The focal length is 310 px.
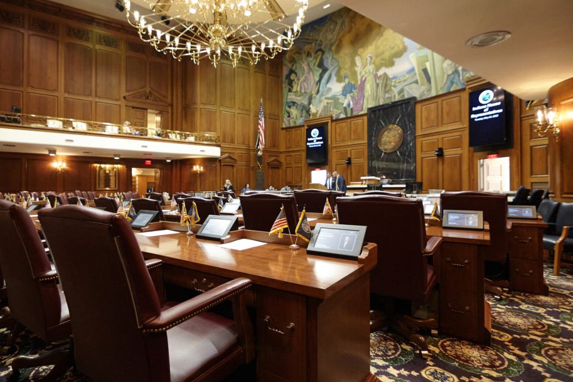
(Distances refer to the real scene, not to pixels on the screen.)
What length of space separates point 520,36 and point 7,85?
50.5ft

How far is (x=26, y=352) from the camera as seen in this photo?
6.84 feet

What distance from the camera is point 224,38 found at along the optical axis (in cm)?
774

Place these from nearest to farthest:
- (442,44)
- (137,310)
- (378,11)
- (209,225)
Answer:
(137,310), (209,225), (378,11), (442,44)

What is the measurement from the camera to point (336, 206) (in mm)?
2347

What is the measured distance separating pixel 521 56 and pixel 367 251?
4.04 meters

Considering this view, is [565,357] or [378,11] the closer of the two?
[565,357]

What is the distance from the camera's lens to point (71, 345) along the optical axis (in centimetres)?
170

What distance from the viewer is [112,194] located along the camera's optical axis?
12.5 meters

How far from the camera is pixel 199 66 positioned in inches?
575

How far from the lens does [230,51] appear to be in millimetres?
8567

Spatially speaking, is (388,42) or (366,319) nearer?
(366,319)

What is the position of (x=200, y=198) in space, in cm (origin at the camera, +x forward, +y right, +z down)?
(349, -103, 8)

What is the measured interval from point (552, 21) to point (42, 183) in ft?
48.3

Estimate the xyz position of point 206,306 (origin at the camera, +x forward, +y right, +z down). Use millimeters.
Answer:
(1126, -308, 430)

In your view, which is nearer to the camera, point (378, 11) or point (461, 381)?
point (461, 381)

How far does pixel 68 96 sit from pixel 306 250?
14.6 meters

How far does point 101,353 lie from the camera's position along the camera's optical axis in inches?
44.8

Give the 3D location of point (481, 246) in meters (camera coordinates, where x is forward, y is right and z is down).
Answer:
(2.43, 1.40, 0.40)

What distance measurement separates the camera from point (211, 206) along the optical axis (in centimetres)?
332

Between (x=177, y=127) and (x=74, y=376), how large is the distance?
47.6 feet

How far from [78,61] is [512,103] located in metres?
15.9

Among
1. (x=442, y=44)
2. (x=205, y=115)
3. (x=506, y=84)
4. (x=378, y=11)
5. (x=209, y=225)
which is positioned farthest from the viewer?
(x=205, y=115)
